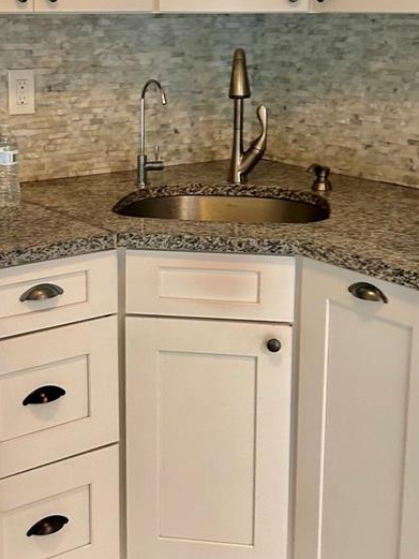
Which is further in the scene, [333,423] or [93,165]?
[93,165]

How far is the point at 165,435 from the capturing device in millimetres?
2051

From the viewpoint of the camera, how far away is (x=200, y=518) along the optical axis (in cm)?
210

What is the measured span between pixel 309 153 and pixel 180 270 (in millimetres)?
905

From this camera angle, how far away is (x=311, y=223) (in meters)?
2.01

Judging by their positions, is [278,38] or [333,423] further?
[278,38]

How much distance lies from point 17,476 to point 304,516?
0.63 metres

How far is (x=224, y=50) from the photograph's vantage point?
2.68 meters

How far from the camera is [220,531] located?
2.10 metres

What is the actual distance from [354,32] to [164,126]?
1.96 ft

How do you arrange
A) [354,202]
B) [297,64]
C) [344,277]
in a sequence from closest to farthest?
[344,277], [354,202], [297,64]

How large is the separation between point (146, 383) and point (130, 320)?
15cm

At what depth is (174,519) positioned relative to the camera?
82.9 inches

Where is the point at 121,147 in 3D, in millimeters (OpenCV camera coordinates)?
(-251, -378, 2543)

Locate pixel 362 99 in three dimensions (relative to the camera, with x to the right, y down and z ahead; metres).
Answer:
(0.42, -0.50, 2.48)

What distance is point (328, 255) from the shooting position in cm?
182

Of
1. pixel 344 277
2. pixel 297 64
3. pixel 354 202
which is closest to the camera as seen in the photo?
pixel 344 277

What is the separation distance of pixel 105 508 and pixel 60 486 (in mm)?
145

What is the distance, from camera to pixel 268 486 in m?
2.05

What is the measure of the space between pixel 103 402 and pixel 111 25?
106 cm

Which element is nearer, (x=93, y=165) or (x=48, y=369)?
(x=48, y=369)

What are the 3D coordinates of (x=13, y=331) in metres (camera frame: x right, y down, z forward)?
(-0.40, 0.10, 1.82)

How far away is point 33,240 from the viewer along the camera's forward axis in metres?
1.81
